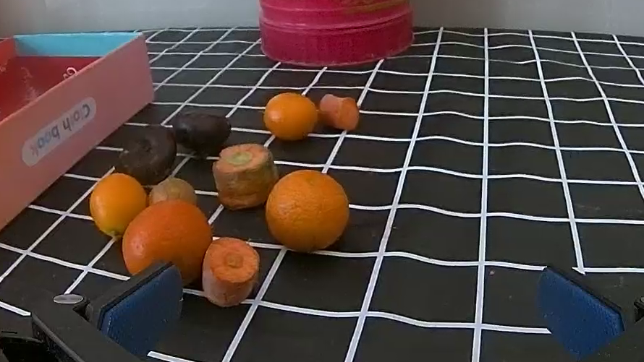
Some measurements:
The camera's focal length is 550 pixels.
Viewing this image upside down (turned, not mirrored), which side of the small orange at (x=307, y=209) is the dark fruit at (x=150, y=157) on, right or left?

right

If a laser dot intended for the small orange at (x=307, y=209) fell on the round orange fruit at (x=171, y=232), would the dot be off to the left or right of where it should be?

left

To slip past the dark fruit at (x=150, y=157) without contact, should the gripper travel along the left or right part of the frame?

right

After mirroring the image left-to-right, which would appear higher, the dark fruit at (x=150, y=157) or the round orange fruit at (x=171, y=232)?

the dark fruit

